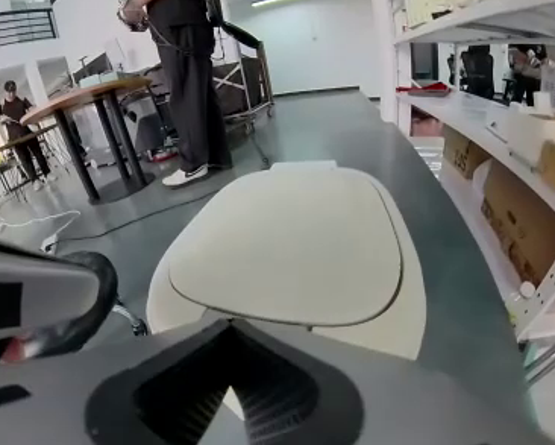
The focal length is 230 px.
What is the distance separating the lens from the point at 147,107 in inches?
65.72

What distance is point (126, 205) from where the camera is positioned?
1.227 meters

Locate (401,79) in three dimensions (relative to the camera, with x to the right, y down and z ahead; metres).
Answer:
(1.061, -1.134, 1.644)

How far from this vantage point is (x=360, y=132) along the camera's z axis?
5.869ft

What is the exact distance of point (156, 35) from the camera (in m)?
0.881

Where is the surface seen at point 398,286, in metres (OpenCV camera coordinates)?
(0.081, 0.042, 0.149)

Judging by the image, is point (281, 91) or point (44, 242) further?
point (281, 91)

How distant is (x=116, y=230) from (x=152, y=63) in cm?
319.4

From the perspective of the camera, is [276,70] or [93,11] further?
[276,70]

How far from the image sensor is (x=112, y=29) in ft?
7.863

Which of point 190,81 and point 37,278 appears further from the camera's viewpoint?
point 190,81

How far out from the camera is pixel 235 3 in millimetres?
3694

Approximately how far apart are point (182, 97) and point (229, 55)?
84.96 inches

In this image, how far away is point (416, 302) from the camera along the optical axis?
138 millimetres

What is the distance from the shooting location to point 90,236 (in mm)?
957

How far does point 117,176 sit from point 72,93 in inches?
43.83

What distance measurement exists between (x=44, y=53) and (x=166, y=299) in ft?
20.132

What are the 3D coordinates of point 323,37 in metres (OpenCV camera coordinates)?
(1.090, -3.680, 3.900)

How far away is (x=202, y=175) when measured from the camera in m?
1.394

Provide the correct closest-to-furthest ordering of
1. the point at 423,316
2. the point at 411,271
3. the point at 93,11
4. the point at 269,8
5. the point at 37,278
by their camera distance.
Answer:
the point at 37,278, the point at 423,316, the point at 411,271, the point at 93,11, the point at 269,8

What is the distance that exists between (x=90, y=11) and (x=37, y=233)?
421.5 cm

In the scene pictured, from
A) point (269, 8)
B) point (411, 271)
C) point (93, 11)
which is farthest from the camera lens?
point (269, 8)

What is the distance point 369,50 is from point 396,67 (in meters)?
3.210
